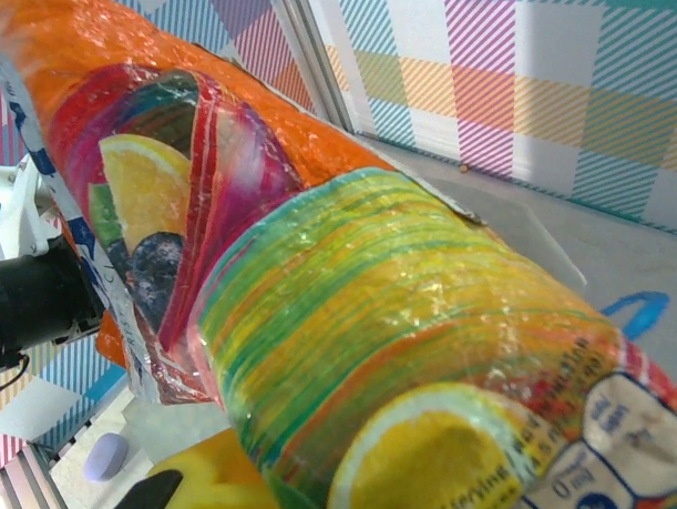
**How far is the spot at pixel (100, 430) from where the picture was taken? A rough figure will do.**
about 61 cm

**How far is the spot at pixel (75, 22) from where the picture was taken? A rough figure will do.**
about 7 cm

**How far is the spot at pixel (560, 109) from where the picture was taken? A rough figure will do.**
about 52 cm

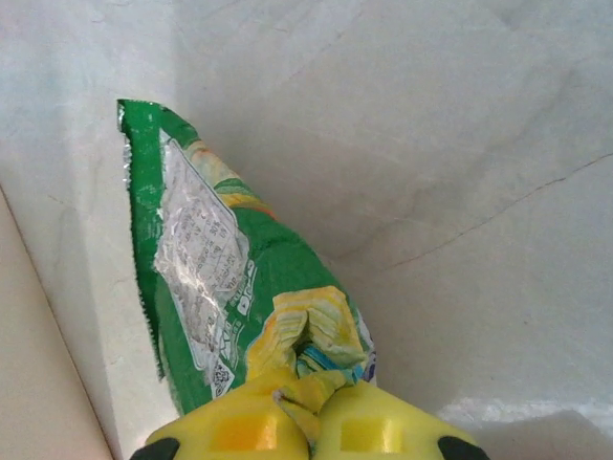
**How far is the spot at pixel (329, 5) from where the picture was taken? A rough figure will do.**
about 13 cm

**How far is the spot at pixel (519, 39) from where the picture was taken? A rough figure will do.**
about 11 cm

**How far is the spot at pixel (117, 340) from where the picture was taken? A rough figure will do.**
about 26 cm

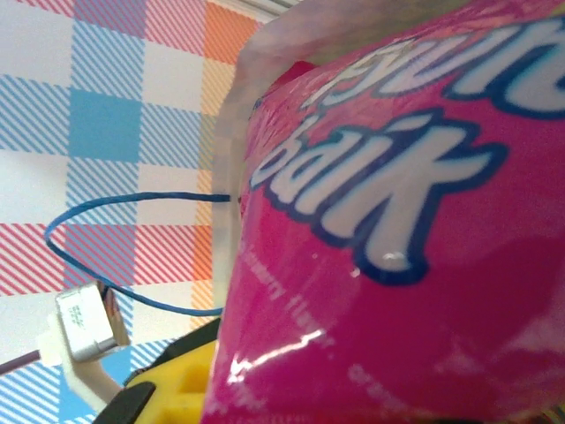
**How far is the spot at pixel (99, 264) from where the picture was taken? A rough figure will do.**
about 47 cm

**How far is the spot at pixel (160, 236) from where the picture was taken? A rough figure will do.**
about 51 cm

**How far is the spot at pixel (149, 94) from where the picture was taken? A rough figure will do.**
about 49 cm

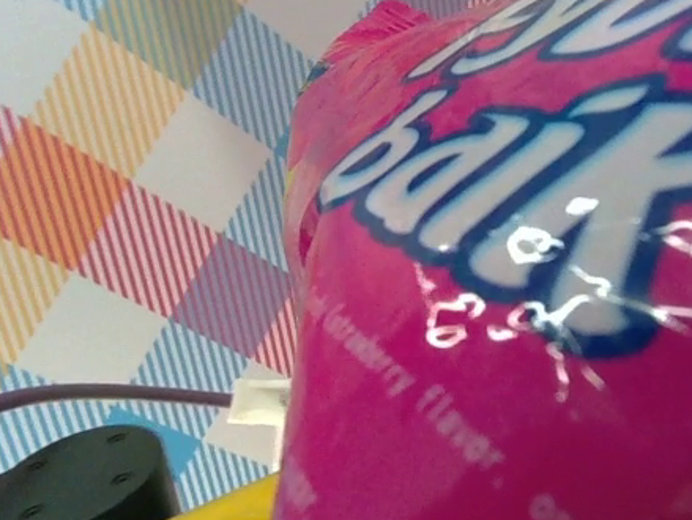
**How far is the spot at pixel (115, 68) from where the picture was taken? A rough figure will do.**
about 49 cm

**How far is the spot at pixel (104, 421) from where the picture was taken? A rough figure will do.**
about 54 cm

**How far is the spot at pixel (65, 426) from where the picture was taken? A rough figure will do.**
about 53 cm

